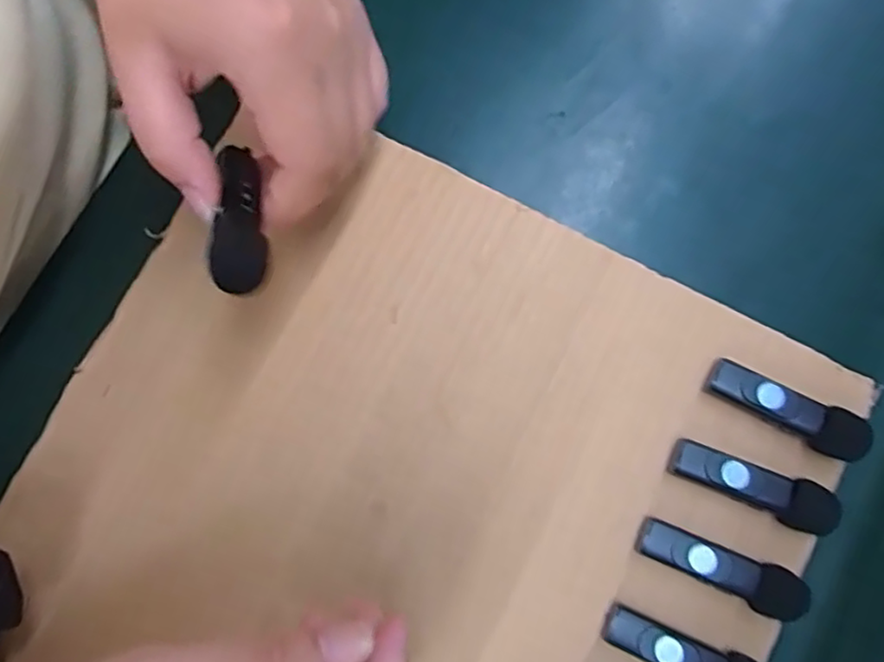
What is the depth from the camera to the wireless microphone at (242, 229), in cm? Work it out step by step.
Edge pixels: (238, 147), (238, 295)
Physical size across the line of sight: about 5.3 cm
Size in the image = 295 - 147 = 148 px
Focal length: about 660 px
Depth = focal length * physical size / size in the image = 660 * 5.3 / 148 = 23.6 cm
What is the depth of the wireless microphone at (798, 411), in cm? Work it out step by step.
Edge pixels: (708, 377), (871, 447)
Physical size across the line of sight: about 7.2 cm
Size in the image = sqrt((871 - 708)^2 + (447 - 377)^2) = 177 px
Depth = focal length * physical size / size in the image = 660 * 7.2 / 177 = 26.8 cm
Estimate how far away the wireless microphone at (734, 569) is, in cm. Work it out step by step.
Edge pixels: (637, 539), (810, 605)
Physical size across the line of sight: about 7.2 cm
Size in the image = sqrt((810 - 637)^2 + (605 - 539)^2) = 185 px
Depth = focal length * physical size / size in the image = 660 * 7.2 / 185 = 25.7 cm
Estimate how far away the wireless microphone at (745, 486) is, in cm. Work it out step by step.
Edge pixels: (669, 460), (841, 518)
Physical size across the line of sight: about 7.2 cm
Size in the image = sqrt((841 - 669)^2 + (518 - 460)^2) = 182 px
Depth = focal length * physical size / size in the image = 660 * 7.2 / 182 = 26.1 cm
